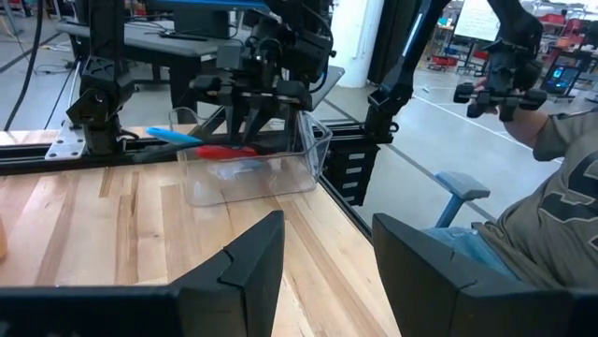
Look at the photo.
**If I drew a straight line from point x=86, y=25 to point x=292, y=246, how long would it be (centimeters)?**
93.6

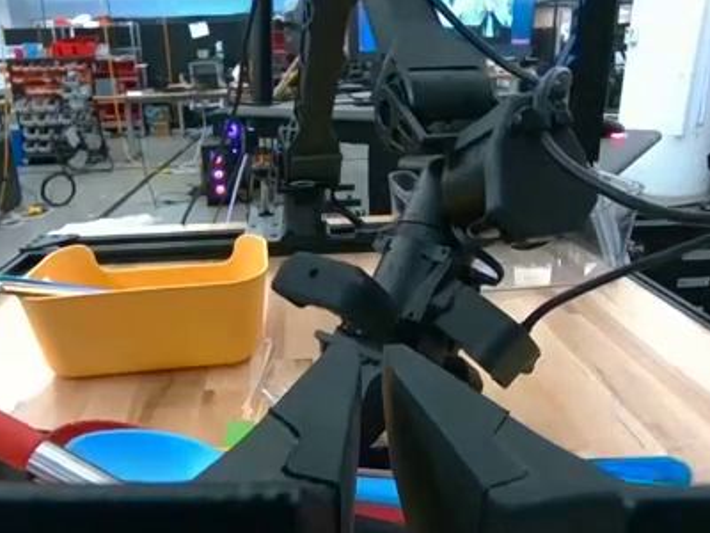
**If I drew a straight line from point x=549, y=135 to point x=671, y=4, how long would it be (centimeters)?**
399.2

